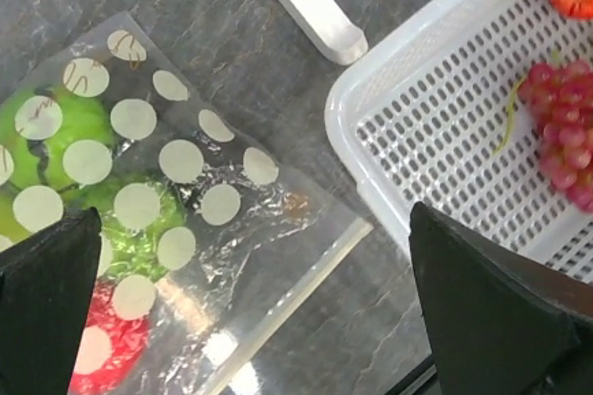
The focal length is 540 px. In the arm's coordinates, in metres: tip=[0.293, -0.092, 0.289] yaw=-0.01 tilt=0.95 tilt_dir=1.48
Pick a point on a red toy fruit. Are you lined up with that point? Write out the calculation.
Red toy fruit: at (112, 345)
Where the gripper would land if lowered vertically: (220, 201)
Gap right in the picture ≈ -0.068 m
Gap up in the picture ≈ -0.090 m
Picture right, in the arm's axes = (cos(yaw), sin(yaw)) = (cos(-0.01), sin(-0.01)) = (1.000, -0.010)
Picture up, in the arm's axes = (-sin(yaw), cos(yaw)) = (0.010, 1.000)
Move = gap right × picture right + gap up × picture up = -0.068 × (1.000, -0.010) + (-0.090) × (0.010, 1.000) = (-0.069, -0.089) m
New position = tip + move = (0.293, -0.092) + (-0.069, -0.089) = (0.224, -0.181) m
Length of the move = √((-0.069)² + (-0.089)²) = 0.113 m
Lined up (within 0.02 m)? 0.113 ≥ 0.02, so no
